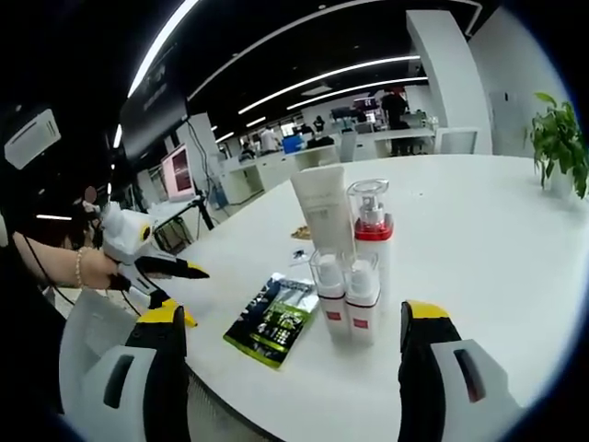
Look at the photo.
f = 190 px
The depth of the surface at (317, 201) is 199 millimetres.
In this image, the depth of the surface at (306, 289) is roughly 303 millimetres.
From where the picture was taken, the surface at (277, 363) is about 193 millimetres away.
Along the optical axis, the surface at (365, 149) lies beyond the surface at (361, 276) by 1954 millimetres.
